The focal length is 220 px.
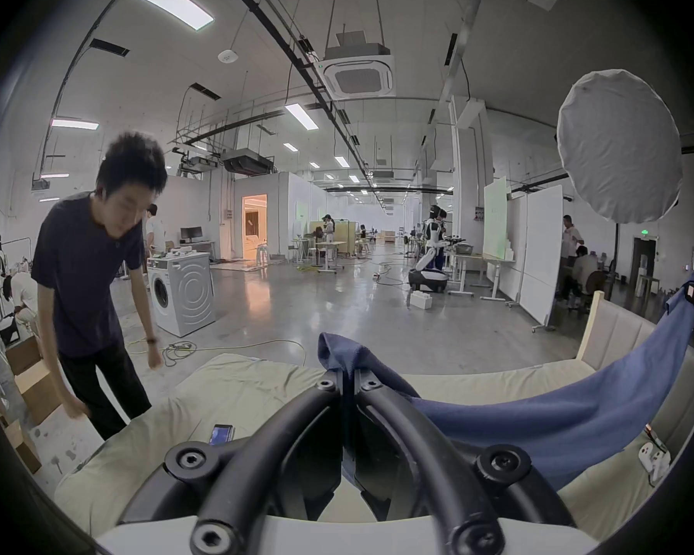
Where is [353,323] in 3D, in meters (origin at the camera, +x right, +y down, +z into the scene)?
(0.077, 0.542, 2.565)

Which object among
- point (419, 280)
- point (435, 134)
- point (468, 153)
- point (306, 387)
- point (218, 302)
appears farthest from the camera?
point (435, 134)

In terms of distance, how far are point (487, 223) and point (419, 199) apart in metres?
2.899

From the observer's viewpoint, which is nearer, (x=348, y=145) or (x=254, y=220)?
(x=348, y=145)

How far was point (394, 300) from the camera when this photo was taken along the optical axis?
131.08 inches

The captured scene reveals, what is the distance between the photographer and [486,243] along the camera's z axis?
3734 mm

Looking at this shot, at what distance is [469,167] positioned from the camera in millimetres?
4730

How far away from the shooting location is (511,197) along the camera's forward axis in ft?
9.982

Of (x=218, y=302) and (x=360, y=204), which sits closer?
(x=218, y=302)

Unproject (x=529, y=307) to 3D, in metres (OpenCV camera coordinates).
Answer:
(2.594, 0.442, 2.410)

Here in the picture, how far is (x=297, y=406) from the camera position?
0.073 metres

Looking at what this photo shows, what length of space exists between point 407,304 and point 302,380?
101.71 inches

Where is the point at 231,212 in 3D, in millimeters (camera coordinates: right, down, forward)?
(-3977, -2216, 6708)

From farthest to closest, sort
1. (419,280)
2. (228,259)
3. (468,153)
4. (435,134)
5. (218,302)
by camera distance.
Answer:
1. (228,259)
2. (435,134)
3. (468,153)
4. (419,280)
5. (218,302)

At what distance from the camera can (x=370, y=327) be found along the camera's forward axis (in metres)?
2.470

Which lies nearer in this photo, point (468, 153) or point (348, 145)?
point (468, 153)

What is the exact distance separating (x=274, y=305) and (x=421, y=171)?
20.868 ft

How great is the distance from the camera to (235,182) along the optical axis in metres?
6.610

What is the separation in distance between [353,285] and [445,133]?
541.3 cm

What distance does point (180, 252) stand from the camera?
1998mm

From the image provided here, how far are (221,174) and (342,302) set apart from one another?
20.322 ft

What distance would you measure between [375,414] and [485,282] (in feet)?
16.736

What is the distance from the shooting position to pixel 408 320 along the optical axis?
261.3cm
